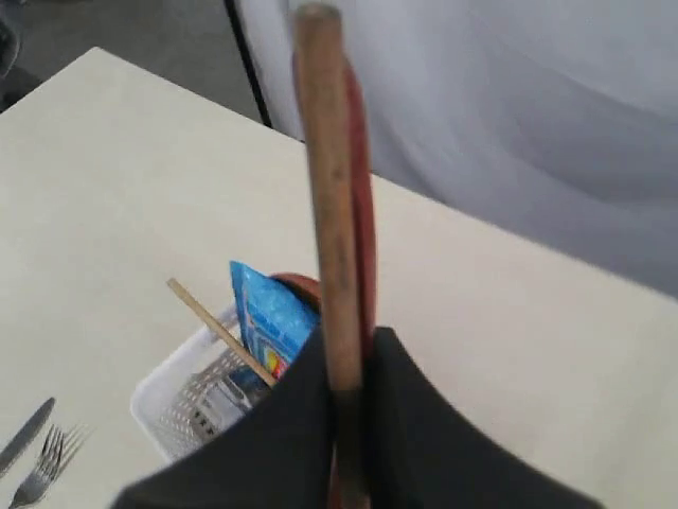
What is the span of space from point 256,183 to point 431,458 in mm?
545

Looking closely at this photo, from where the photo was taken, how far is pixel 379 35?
36.54 inches

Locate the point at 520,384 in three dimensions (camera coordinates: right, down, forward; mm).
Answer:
(145, 120, 419)

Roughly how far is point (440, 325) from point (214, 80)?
5.789ft

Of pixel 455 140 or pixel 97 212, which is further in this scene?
pixel 455 140

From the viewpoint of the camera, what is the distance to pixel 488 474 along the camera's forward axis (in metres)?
0.06

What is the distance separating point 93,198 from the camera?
2.070ft

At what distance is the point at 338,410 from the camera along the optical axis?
8.0cm

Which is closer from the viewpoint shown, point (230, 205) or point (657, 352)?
point (657, 352)

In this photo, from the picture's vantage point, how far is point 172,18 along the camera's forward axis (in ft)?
7.54

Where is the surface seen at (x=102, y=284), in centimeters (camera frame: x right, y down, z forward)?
(-24.9, 5.4, 55.6)

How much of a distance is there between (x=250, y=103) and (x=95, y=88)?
1.15m

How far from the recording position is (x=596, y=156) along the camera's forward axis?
830 millimetres

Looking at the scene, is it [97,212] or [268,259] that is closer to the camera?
[268,259]

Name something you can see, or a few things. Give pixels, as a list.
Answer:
- reddish-brown strip (362, 212)

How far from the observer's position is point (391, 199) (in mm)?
547

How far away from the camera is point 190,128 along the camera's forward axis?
0.67m

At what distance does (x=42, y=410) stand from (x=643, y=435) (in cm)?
50.7
